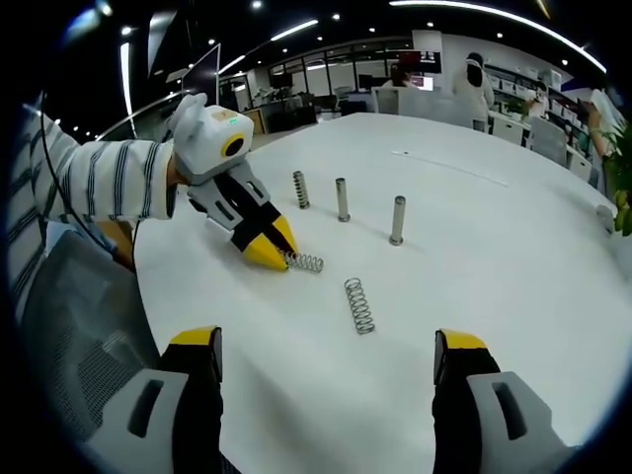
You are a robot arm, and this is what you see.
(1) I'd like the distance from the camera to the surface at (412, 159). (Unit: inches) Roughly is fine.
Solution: 16 inches
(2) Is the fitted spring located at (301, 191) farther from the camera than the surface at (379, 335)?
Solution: yes
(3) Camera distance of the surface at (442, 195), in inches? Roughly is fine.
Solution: 12 inches
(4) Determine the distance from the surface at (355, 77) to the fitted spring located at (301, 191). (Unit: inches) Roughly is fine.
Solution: 221 inches
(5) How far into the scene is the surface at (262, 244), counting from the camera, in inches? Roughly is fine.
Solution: 8 inches
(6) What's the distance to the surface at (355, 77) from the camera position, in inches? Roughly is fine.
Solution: 160 inches
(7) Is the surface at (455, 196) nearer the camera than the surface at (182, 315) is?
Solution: no
